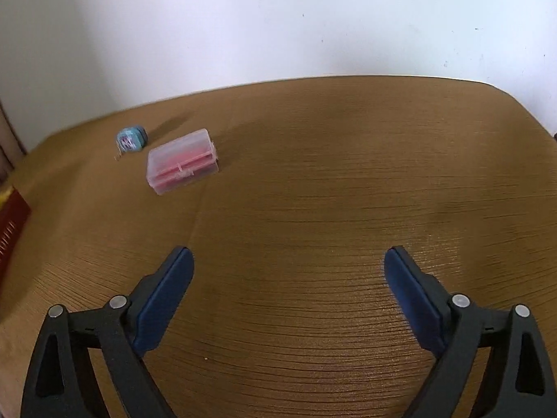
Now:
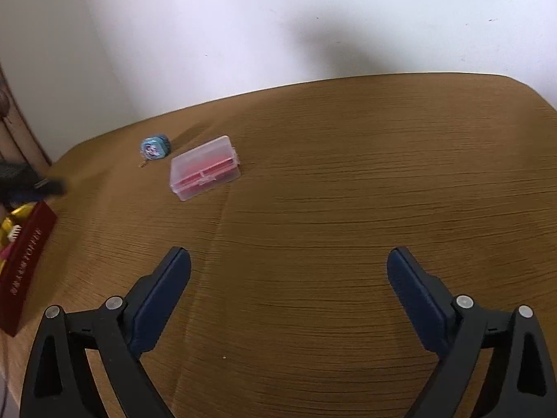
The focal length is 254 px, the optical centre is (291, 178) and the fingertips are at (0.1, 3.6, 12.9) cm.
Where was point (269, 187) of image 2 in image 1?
[249, 184]
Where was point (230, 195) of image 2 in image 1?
[207, 190]
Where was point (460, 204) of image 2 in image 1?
[443, 207]
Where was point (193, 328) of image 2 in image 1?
[173, 327]
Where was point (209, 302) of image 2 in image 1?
[188, 302]
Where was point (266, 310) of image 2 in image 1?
[249, 310]
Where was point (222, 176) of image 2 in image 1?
[200, 170]
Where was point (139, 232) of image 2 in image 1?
[115, 228]
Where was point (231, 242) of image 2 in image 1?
[210, 239]
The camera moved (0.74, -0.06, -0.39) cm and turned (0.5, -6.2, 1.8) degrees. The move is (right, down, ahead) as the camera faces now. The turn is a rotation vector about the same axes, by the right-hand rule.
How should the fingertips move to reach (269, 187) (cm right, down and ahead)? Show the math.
Same point in image 1: (249, 184)
Lens distortion: small
With the camera's turn undone = (249, 184) rotated by (-0.5, 6.2, -1.8) degrees = (277, 187)
Shift in x = 277 - 269 = 8 px, too small to triangulate
Estimated depth ≈ 22.8 cm
Right of the camera = (x - centre x) * depth / focal length = (269 - 291) * 22.8 / 254 = -2.0 cm
Down from the camera = (y - centre y) * depth / focal length = (187 - 178) * 22.8 / 254 = 0.8 cm
From the fingertips = (right, down, depth) - fingertips = (-2.0, 0.8, 22.8) - (0.1, 3.6, 12.9) = (-2.1, -2.8, 9.9) cm
Between the fingers? no
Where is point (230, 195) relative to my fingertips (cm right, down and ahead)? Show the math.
Same point in image 1: (207, 190)
Lens distortion: small
With the camera's turn undone = (207, 190) rotated by (-0.5, 6.2, -1.8) degrees = (237, 194)
Shift in x = 237 - 230 = 7 px, too small to triangulate
Estimated depth ≈ 23.2 cm
Right of the camera ≈ -5.8 cm
Down from the camera ≈ 1.5 cm
From the fingertips = (right, down, depth) - fingertips = (-5.8, 1.5, 23.2) - (0.1, 3.6, 12.9) = (-5.9, -2.1, 10.3) cm
Between the fingers? no
